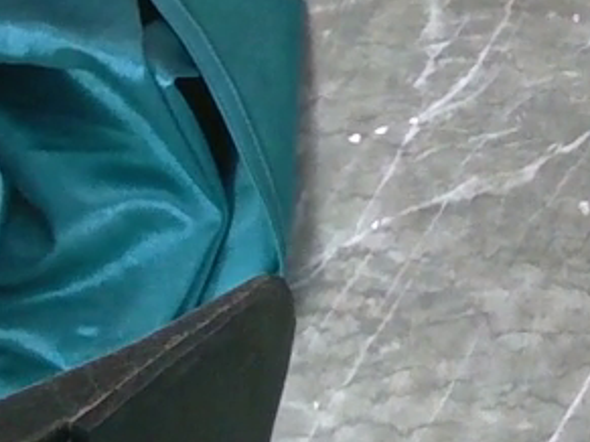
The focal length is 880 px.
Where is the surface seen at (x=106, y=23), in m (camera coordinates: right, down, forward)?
(-0.063, -0.070, 0.333)

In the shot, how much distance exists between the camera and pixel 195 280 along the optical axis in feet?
1.159

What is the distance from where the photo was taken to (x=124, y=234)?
1.197ft

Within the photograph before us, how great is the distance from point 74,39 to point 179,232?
8.0 cm

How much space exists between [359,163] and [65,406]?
0.252m

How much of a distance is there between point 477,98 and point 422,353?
0.099 meters

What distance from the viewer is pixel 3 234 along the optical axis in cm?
36.7

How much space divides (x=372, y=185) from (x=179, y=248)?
0.077m

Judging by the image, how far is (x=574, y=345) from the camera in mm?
301

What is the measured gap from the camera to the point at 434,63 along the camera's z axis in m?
0.341

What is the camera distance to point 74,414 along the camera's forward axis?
98mm

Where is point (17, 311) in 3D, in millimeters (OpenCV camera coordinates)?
(-100, 33, 371)

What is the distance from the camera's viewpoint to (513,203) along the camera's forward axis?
12.56 inches

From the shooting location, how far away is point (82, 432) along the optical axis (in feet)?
0.302

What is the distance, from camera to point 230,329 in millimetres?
128

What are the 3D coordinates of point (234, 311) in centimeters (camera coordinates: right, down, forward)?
(-0.8, 1.3, 13.3)
